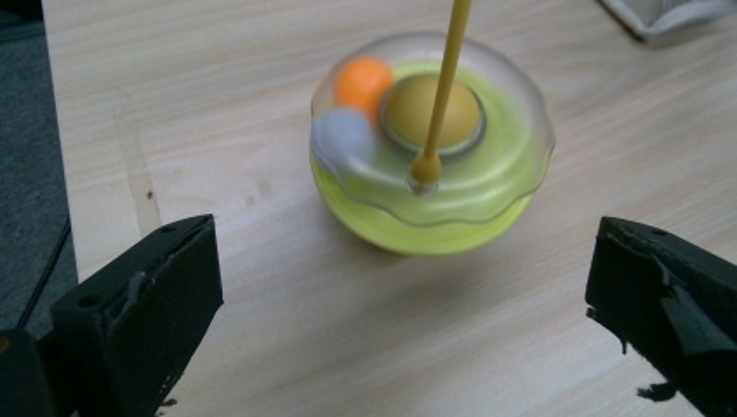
how far away is the thin yellow wand at <447, 82> from the camera in this shot
(in meters) No need to be exact. Return JSON.
=> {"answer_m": 0.09}
If I drew a straight line from the toy at <430, 146> to the thin yellow wand at <447, 82>, how long would it be, in meters? No need to be exact. Return JSON.
=> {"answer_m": 0.02}
Camera distance of the toy at <430, 146>, in meters? No need to be exact. Return JSON.
=> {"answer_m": 0.10}
How far does the spot at <494, 122> lie from the point of view of this shot, in meters? No need to be exact. Return JSON.
=> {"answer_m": 0.13}
Range to the spot at <143, 207>, in meters? No need to be exact. Return JSON.
=> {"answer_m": 0.17}
From this vantage point, how far off is the orange ball at <364, 82>, in meters? No need to be exact. Return JSON.
=> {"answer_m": 0.14}
Is the spot at <431, 390> out past 0.07 m from the camera? Return JSON.
=> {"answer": true}
